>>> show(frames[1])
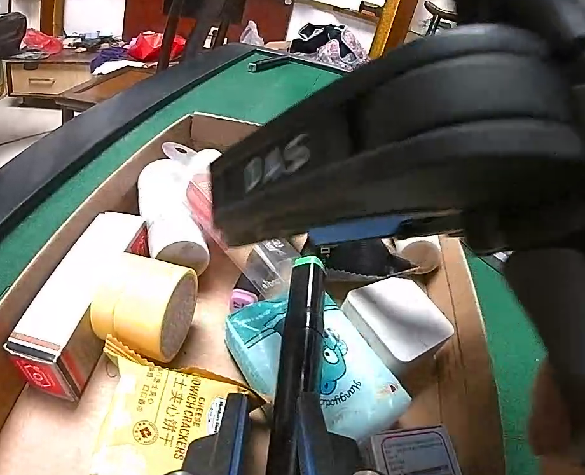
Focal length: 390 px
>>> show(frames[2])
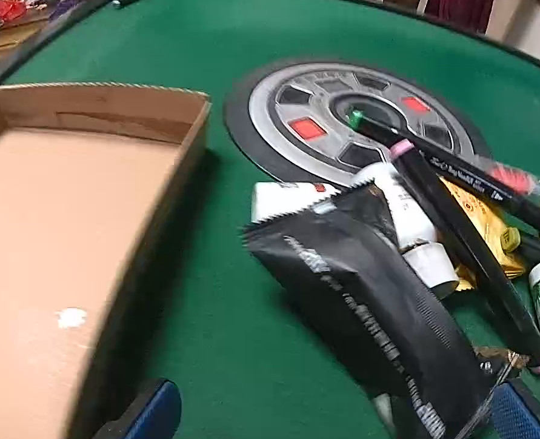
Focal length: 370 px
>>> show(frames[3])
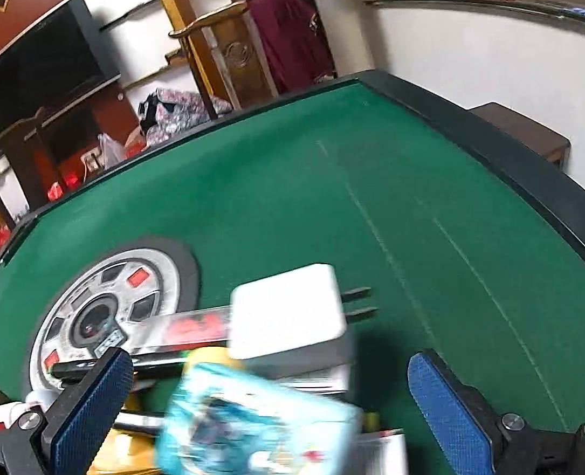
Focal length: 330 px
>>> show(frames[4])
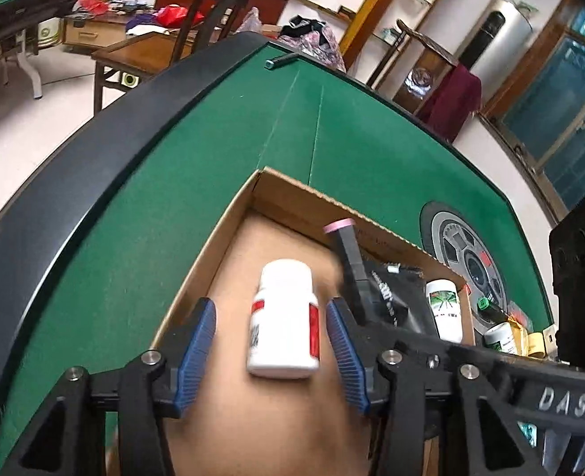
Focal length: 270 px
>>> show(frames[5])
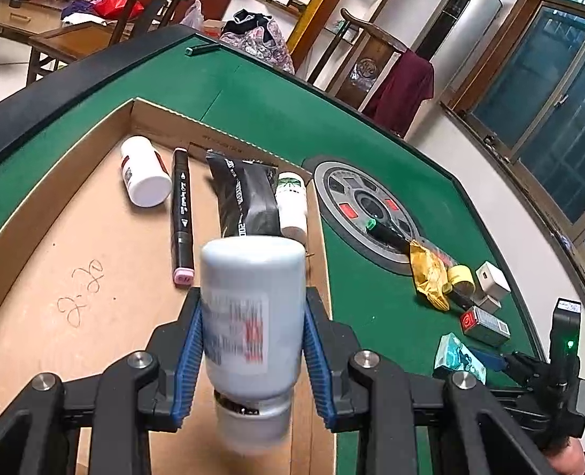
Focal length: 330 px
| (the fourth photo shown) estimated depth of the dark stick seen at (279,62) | 393 mm. |
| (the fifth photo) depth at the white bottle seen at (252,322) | 90 mm. |
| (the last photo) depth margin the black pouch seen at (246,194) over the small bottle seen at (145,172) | 33 mm. |
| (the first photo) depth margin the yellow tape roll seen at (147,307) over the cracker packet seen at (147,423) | 28 mm. |
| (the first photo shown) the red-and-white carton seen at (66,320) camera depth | 126 mm. |
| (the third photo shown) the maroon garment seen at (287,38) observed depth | 975 mm. |
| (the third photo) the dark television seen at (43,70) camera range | 1493 mm. |
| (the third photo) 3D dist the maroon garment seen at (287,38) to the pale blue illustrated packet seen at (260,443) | 1147 mm. |
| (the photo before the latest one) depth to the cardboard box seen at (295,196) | 177 mm. |
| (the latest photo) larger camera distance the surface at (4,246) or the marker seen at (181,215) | The marker seen at (181,215). |
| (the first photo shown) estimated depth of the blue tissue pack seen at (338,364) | 149 mm. |
